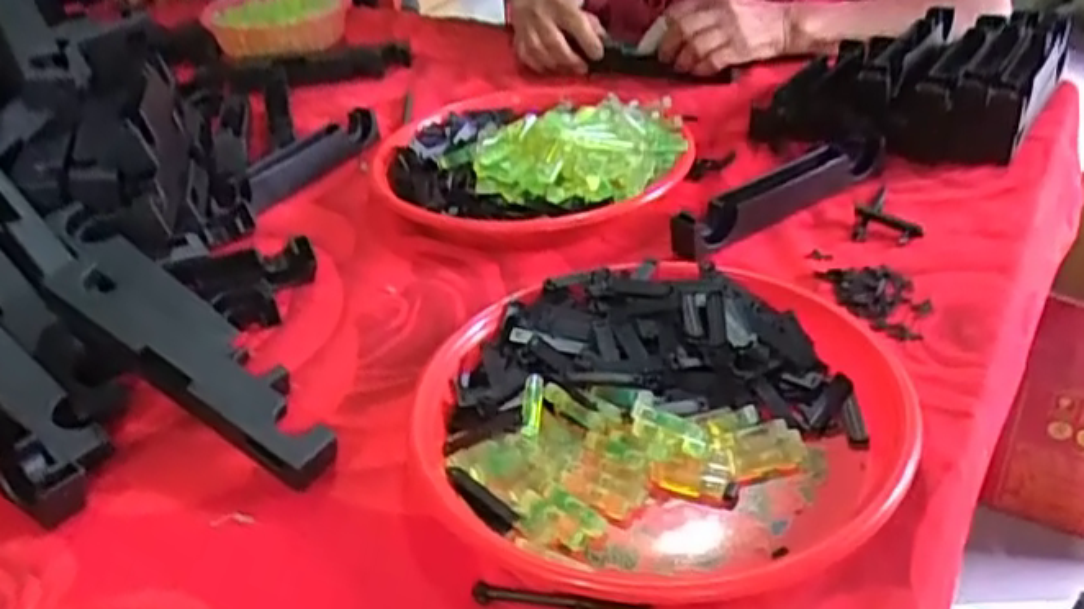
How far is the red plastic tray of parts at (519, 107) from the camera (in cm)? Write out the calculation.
Endpoints: (374, 192), (690, 128)
Actual size ≈ 25.7 cm
Size in the image = sqrt((690 - 374)^2 + (192 - 128)^2) = 322 px
Focal length ≈ 940 px
Depth = focal length * actual size / size in the image = 940 * 25.7 / 322 = 75.0 cm
